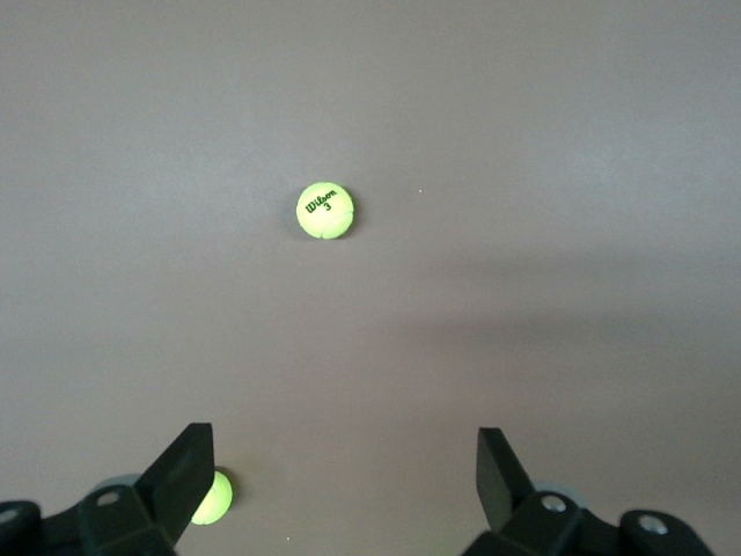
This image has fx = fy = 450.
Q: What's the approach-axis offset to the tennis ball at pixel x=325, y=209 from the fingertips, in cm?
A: 37.0 centimetres
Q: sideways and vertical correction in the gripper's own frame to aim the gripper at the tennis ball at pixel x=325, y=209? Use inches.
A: 1.8 inches left, 4.6 inches up
